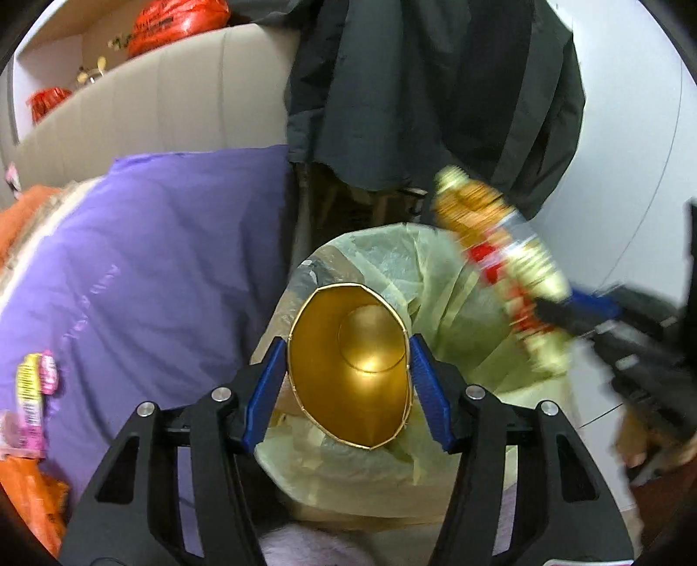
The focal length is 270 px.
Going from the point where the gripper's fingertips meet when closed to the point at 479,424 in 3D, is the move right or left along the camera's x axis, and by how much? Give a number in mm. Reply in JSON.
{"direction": "right", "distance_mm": 37}

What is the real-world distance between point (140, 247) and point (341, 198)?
1031 millimetres

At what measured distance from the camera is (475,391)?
0.072 m

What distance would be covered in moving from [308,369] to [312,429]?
33mm

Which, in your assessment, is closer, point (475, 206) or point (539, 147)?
point (475, 206)

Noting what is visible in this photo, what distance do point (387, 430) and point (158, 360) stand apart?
0.669ft

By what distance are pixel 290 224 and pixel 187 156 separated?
387mm

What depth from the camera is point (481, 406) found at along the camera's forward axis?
65mm

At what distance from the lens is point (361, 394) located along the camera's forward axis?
133mm

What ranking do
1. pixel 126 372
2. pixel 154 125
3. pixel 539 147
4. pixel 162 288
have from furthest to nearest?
1. pixel 154 125
2. pixel 539 147
3. pixel 162 288
4. pixel 126 372

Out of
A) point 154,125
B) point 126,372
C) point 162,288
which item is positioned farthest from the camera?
point 154,125

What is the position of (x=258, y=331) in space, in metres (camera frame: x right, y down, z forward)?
(-0.084, 0.052, 0.246)

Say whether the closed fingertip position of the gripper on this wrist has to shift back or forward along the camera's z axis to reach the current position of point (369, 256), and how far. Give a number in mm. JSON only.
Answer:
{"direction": "forward", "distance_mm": 87}

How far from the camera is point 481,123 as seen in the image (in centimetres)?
33.5

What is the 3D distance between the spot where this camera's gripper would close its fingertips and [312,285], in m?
0.069

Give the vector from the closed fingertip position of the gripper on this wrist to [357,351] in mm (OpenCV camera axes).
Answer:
(7, 6, 14)

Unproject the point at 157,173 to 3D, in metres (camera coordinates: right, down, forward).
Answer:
(-0.427, -0.237, 0.459)

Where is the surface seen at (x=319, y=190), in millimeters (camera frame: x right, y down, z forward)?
(-104, -357, 1039)

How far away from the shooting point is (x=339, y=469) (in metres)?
0.114

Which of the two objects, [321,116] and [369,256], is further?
[321,116]

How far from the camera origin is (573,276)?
0.701 m

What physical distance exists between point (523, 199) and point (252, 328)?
54.6cm

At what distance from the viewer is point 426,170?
452mm

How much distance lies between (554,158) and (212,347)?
643 millimetres

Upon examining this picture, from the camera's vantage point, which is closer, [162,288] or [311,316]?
[311,316]

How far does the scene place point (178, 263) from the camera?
268 mm

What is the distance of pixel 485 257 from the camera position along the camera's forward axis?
5.23 inches
